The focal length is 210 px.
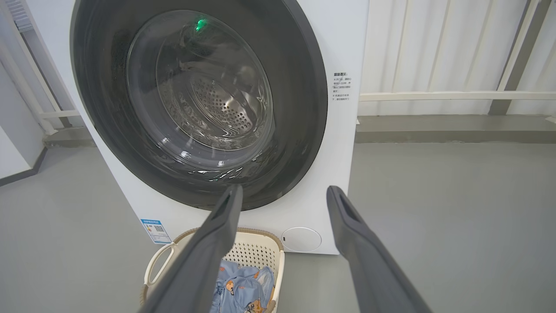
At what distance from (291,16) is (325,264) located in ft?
1.91

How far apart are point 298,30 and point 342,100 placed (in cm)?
14.3

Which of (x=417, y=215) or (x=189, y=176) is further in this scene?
(x=417, y=215)

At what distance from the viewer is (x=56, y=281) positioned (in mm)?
590

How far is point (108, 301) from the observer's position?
0.54m

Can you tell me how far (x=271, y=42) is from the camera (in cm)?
31.2

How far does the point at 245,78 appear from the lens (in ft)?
1.34

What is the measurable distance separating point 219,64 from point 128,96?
19.7 cm

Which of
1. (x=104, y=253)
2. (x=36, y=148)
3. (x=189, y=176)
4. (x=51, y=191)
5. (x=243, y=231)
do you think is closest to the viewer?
(x=189, y=176)

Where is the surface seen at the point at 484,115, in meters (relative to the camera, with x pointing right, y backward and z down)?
(1.192, -1.175, -0.230)

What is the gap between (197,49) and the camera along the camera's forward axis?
0.39 metres

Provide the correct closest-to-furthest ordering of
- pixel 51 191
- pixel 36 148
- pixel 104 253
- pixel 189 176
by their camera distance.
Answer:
pixel 189 176 < pixel 104 253 < pixel 51 191 < pixel 36 148

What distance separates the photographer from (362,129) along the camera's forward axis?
3.836 ft

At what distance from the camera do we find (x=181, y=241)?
0.54 metres

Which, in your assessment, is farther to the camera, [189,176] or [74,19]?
[189,176]

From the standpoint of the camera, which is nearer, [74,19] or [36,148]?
[74,19]

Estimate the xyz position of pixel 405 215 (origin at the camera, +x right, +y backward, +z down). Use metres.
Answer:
(0.432, -0.713, 0.199)

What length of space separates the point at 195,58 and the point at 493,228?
3.103 feet

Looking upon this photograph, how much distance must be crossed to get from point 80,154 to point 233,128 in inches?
56.09

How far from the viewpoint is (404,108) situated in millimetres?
1254

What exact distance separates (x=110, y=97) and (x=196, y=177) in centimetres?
22.8

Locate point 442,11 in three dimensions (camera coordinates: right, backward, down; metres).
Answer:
(0.750, -0.921, -0.651)

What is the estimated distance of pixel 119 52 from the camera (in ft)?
1.24
